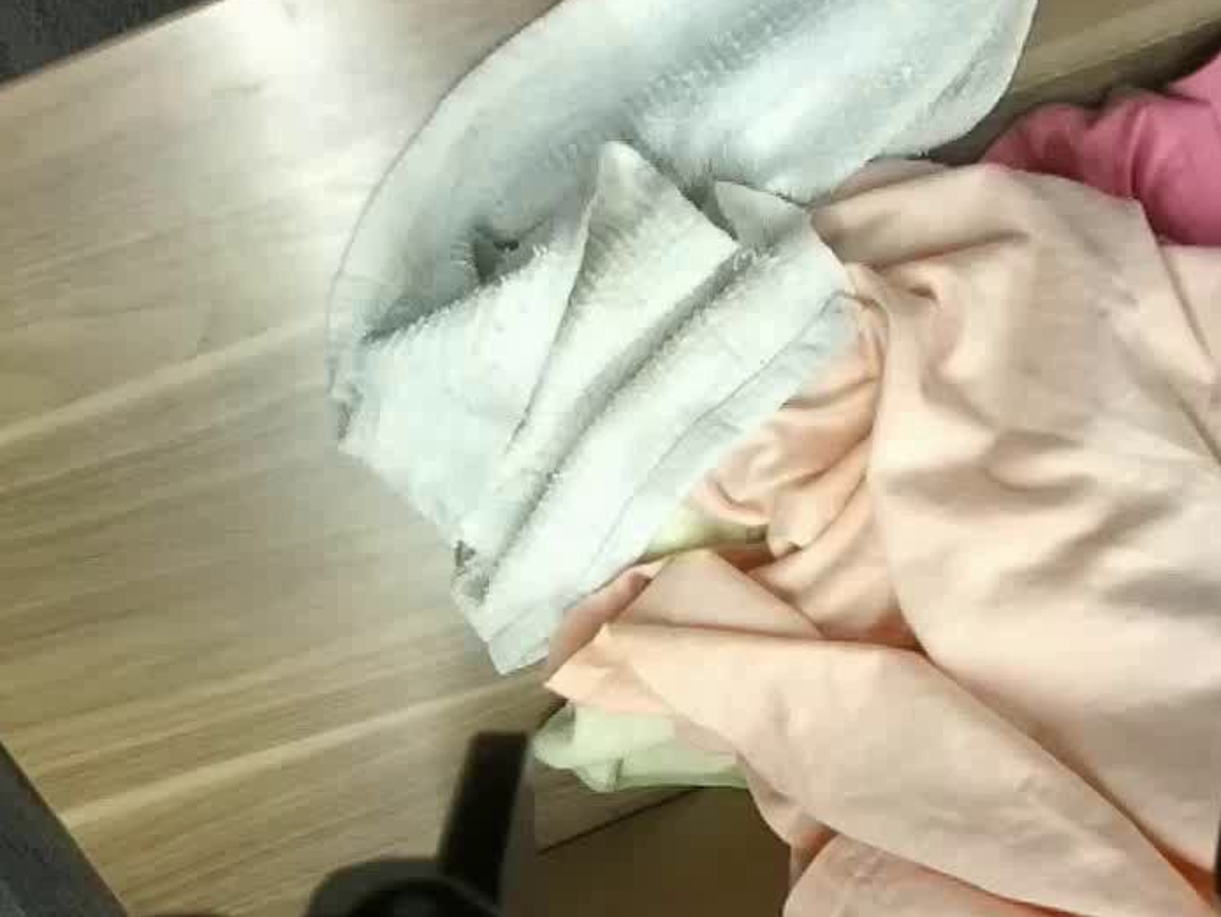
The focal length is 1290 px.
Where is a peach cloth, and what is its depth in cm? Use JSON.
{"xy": [980, 662], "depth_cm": 41.7}
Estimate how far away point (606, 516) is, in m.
0.46
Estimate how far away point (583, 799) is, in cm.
59.2
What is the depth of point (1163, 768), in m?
0.40
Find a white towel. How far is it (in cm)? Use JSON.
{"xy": [590, 310], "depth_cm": 41.0}
